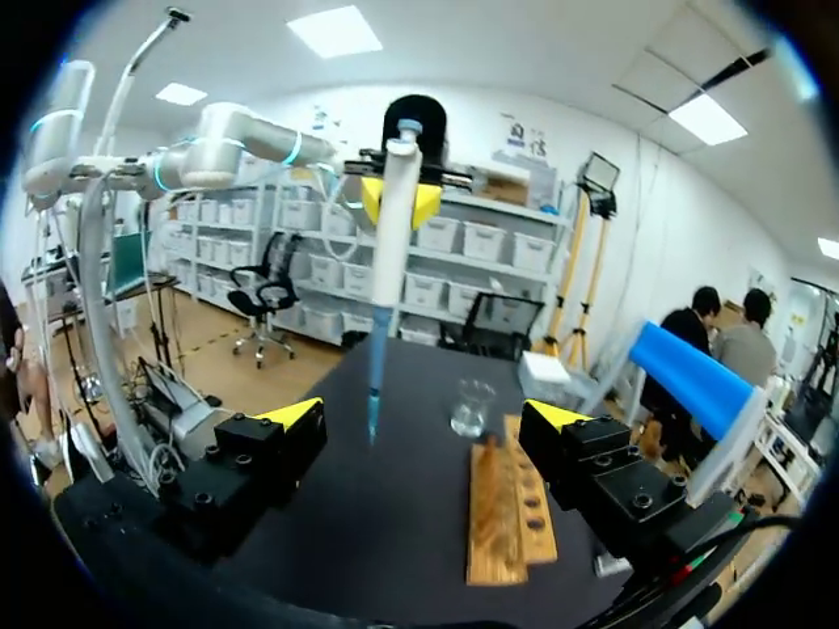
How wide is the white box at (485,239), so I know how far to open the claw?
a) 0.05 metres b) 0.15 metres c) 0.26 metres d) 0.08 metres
c
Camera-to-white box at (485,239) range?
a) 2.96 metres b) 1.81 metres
b
